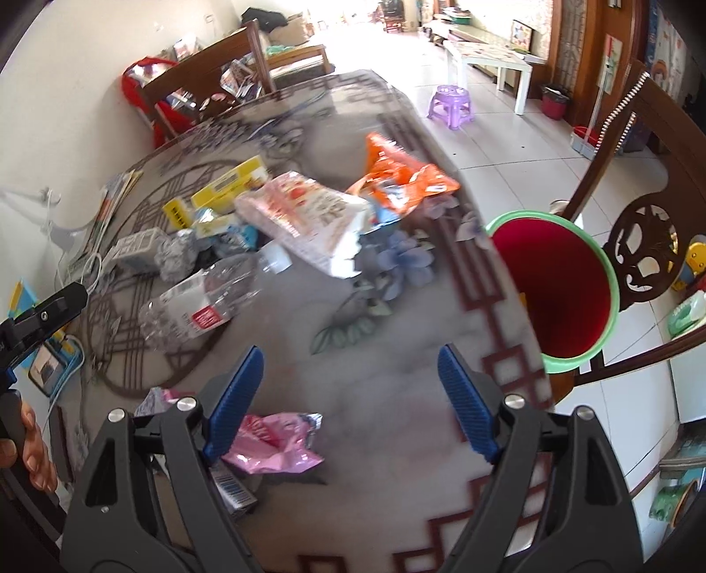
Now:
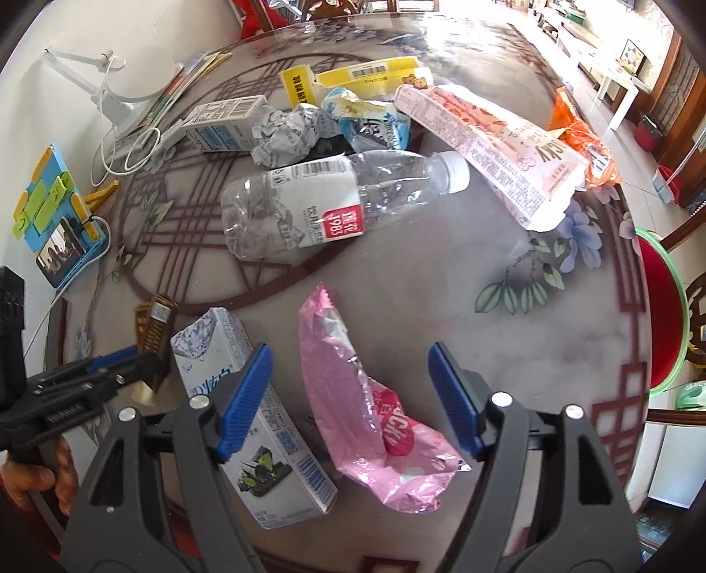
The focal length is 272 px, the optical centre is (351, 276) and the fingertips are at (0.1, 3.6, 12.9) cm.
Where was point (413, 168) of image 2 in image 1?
[242, 267]
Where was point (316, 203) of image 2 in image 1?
[186, 311]
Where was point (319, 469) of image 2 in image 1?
[238, 484]
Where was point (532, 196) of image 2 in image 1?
[322, 258]
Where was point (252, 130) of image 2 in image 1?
[154, 258]
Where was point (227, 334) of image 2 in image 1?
[163, 402]
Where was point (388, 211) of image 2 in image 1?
[236, 301]
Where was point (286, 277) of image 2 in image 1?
[195, 358]
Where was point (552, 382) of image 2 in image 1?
[394, 393]
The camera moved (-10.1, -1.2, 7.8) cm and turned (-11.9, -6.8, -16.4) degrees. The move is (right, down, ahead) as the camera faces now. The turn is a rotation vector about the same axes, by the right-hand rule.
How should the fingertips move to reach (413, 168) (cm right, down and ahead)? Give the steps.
Same point in image 1: (242, 267)
Lens distortion: too large to triangulate
Depth by eye ≈ 16.5 cm
Right of the camera ≈ 4.1 cm
Down from the camera ≈ -7.1 cm
From the fingertips = (right, down, depth) - fingertips = (4.1, -7.1, 16.5) - (0.1, 3.6, 12.9) = (4.0, -10.7, 3.6) cm
Between the fingers? no
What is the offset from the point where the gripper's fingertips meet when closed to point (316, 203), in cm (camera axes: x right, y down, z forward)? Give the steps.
Same point in image 1: (186, 311)
Lens distortion: too large to triangulate
Depth by eye ≈ 15.3 cm
Right of the camera = (x - centre x) * depth / focal length = (316 - 351) * 15.3 / 272 = -2.0 cm
Down from the camera = (y - centre y) * depth / focal length = (203 - 276) * 15.3 / 272 = -4.1 cm
From the fingertips = (right, down, depth) - fingertips = (-2.0, -4.1, 15.3) - (0.1, 3.6, 12.9) = (-2.1, -7.7, 2.4) cm
Between the fingers? no
